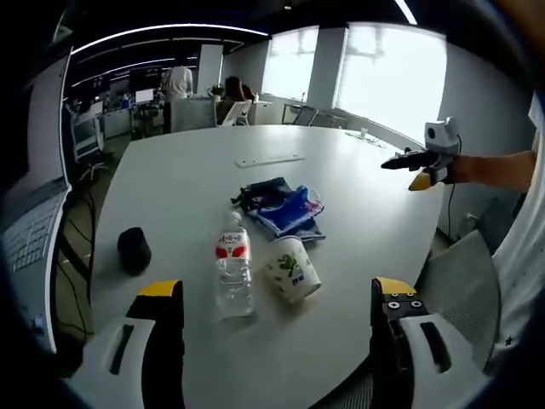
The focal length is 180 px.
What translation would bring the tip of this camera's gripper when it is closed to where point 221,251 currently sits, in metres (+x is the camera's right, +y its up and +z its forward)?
(-0.073, -0.016, 0.107)

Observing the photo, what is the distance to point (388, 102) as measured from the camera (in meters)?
1.901

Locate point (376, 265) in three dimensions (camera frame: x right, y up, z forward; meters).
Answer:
(0.200, -0.124, 0.305)

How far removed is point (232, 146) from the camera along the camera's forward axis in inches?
28.48

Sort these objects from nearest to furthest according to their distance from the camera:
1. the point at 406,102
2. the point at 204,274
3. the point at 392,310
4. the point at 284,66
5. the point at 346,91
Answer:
1. the point at 392,310
2. the point at 204,274
3. the point at 406,102
4. the point at 346,91
5. the point at 284,66

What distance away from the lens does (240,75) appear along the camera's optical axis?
4656mm

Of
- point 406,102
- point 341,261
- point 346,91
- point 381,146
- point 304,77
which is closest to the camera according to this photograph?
point 341,261

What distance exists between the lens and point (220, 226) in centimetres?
34.0

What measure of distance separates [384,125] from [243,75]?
464.0cm

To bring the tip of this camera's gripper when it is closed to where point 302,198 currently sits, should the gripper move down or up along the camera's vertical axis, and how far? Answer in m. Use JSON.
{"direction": "up", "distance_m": 0.060}

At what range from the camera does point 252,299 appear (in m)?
0.230

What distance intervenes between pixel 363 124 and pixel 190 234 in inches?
109.89

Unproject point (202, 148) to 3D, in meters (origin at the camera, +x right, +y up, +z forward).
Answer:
(-0.310, 0.226, 0.676)

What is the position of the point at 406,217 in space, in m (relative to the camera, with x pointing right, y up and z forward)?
(0.414, -0.046, 0.465)

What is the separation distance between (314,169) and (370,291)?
0.475 meters

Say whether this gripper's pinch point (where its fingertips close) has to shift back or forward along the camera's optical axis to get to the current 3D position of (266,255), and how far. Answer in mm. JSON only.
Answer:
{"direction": "forward", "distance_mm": 119}

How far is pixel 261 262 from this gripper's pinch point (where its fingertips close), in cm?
17.2

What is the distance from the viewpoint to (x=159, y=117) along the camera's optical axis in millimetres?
3120

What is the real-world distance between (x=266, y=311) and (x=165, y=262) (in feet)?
0.599

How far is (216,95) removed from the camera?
3.024 meters

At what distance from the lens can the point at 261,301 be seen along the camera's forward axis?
0.229m

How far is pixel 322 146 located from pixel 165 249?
87.4 cm

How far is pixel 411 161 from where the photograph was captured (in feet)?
1.013

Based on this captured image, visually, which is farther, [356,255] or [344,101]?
[344,101]

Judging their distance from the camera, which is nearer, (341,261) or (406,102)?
(341,261)

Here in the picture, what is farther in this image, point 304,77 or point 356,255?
point 304,77

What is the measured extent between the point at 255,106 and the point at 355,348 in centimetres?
373.0
